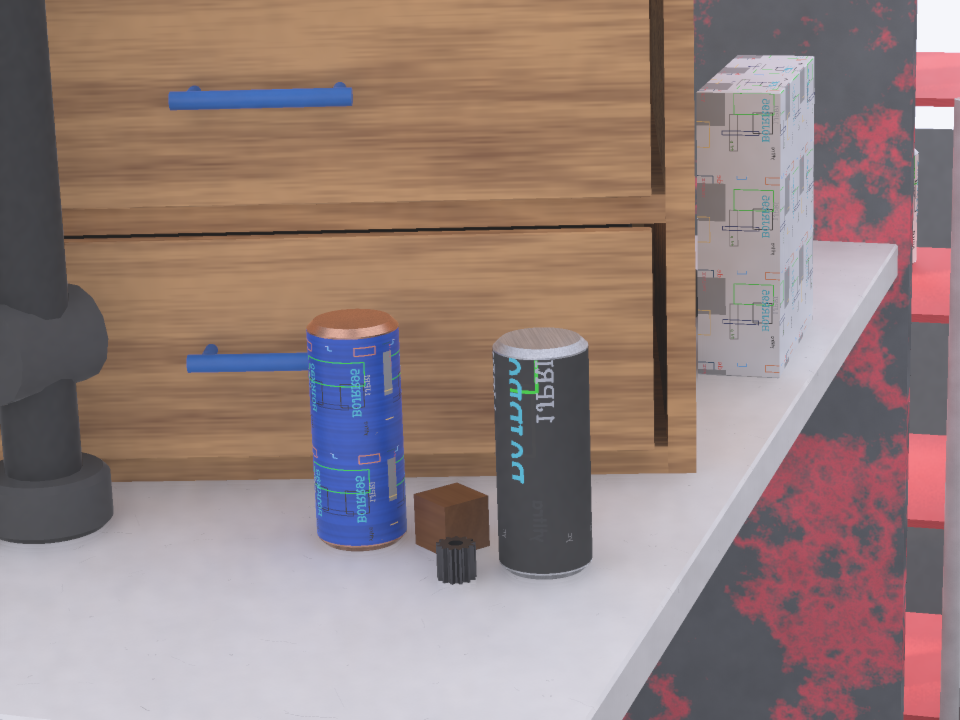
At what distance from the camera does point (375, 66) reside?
1432mm

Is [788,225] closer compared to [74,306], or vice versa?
[74,306]

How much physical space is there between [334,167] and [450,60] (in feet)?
0.316

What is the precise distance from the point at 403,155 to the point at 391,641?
32.9cm

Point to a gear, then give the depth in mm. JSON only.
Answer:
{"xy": [456, 560], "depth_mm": 1334}

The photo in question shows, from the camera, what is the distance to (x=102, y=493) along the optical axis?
143.4 centimetres

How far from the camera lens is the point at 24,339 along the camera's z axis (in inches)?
54.41

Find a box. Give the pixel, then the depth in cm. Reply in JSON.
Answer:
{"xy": [755, 214], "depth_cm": 166.9}

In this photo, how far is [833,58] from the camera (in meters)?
2.047

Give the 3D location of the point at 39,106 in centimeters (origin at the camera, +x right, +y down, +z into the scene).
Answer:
(-25.2, -14.5, 136.8)

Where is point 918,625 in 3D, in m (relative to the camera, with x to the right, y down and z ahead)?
(0.534, 0.323, 2.915)

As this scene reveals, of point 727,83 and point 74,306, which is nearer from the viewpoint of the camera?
point 74,306

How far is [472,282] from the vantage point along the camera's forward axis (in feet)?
4.811

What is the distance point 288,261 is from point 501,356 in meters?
0.212

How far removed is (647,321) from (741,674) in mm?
839

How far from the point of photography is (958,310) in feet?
8.257

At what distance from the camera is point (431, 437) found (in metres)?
1.495

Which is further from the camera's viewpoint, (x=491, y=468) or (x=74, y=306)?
(x=491, y=468)

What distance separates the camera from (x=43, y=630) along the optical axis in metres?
1.291
